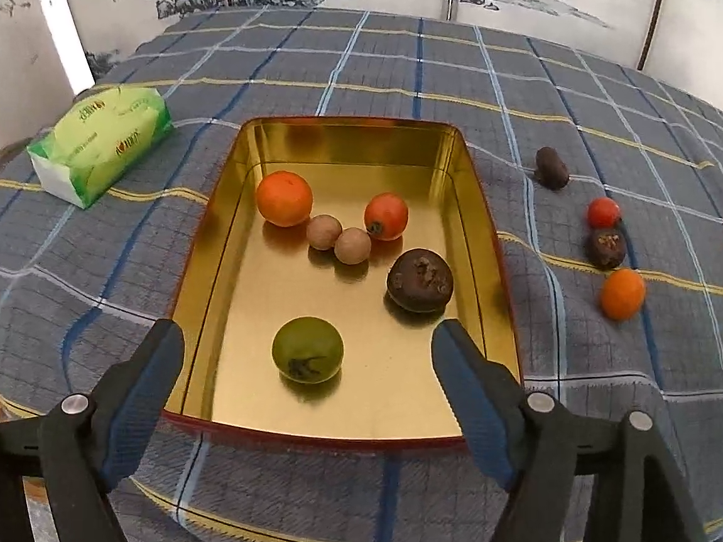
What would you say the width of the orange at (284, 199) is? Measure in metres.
My estimate is 0.040 metres.
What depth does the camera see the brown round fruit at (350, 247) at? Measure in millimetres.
The camera is 250 millimetres from the brown round fruit at (350, 247).
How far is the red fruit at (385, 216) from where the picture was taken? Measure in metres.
It's about 0.257 metres away.
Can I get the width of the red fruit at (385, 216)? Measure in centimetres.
Just about 3.1 centimetres.
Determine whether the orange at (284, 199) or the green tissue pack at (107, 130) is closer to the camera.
The orange is nearer the lens.
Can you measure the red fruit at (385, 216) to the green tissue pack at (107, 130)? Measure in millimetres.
Just about 261 millimetres.
